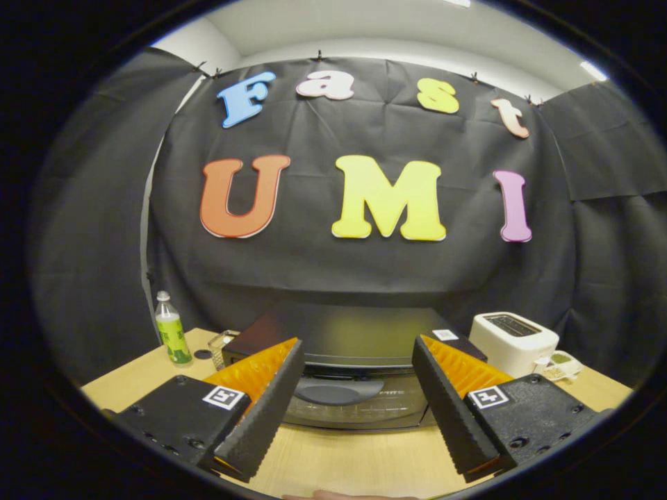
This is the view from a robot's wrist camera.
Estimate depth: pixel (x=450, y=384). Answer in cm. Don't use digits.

Seven centimetres.

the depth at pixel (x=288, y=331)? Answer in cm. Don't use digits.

Thirty centimetres.

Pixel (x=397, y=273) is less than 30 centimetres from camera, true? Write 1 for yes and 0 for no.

0

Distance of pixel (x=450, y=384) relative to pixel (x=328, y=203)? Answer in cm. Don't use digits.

Sixty-three centimetres.

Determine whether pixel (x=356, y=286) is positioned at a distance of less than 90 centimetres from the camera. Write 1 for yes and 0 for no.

1

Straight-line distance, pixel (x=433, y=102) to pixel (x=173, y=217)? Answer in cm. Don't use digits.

One hundred thirteen centimetres.

